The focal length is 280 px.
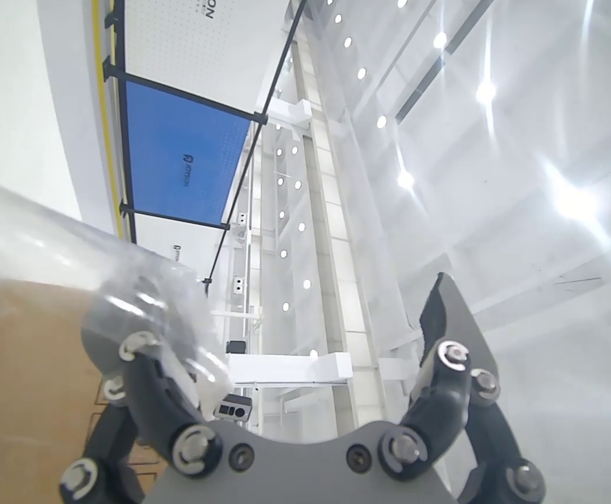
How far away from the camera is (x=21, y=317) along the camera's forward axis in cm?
19.5

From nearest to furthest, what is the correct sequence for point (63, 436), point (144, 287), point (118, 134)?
point (144, 287)
point (63, 436)
point (118, 134)

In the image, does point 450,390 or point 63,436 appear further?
point 63,436

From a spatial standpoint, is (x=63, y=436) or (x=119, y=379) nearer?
(x=119, y=379)

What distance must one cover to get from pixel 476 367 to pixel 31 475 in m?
0.252

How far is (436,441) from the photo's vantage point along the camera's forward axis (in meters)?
0.060

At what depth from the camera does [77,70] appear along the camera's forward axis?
1538 mm

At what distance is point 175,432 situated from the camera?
0.063 m

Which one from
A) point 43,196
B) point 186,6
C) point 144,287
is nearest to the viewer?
point 144,287

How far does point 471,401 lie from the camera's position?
74mm

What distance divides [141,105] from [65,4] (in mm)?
906

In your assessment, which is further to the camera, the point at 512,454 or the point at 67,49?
the point at 67,49

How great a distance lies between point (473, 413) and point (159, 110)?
2.694 meters

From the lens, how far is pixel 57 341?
196 mm

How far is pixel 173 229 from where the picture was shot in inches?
128.38

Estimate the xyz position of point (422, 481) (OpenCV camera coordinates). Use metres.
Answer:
(0.024, 0.047, 0.054)

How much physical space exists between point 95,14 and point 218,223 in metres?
2.001

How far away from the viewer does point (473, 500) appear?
61 mm

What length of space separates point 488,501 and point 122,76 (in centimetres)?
270.1

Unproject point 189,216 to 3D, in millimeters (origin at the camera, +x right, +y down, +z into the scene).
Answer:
(-1297, -402, 3100)

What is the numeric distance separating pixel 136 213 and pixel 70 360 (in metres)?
3.367

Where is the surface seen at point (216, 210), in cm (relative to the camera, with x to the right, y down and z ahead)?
(-98.2, -45.8, 305.8)

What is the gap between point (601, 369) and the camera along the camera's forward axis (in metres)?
3.306
